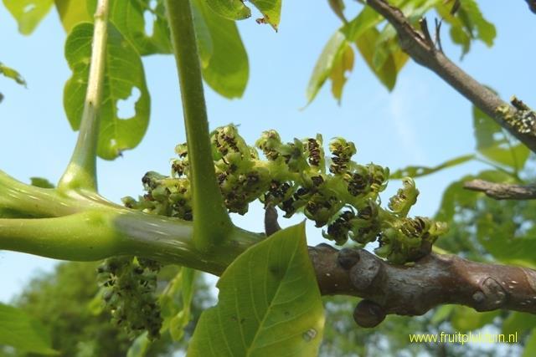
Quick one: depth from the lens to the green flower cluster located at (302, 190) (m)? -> It's roughly 0.216 meters from the lens.
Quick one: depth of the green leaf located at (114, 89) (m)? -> It's roughly 0.331 meters from the lens.
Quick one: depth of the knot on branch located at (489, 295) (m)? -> It's roughly 0.197 meters from the lens.
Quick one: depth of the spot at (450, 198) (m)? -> It's roughly 0.414 meters from the lens.
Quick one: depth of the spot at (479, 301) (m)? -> It's roughly 0.197 meters from the lens.
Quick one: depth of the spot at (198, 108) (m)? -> It's roughly 0.184 meters from the lens.
